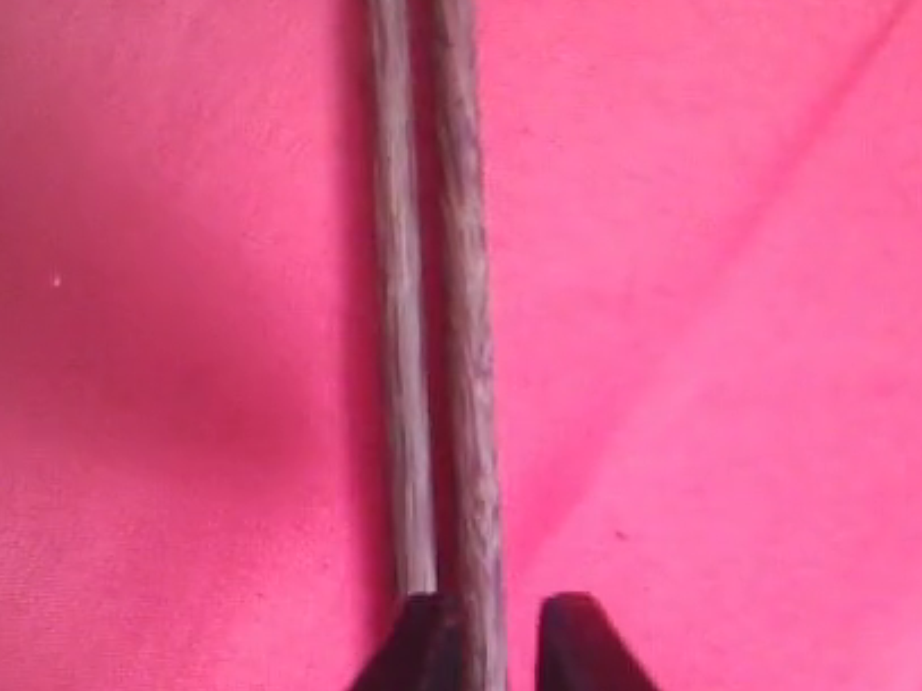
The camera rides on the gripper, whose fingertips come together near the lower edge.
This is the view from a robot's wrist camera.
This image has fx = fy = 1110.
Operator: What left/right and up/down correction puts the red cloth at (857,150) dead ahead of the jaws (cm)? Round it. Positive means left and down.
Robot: [-5, -5]
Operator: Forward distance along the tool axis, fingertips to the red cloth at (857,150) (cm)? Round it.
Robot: 4
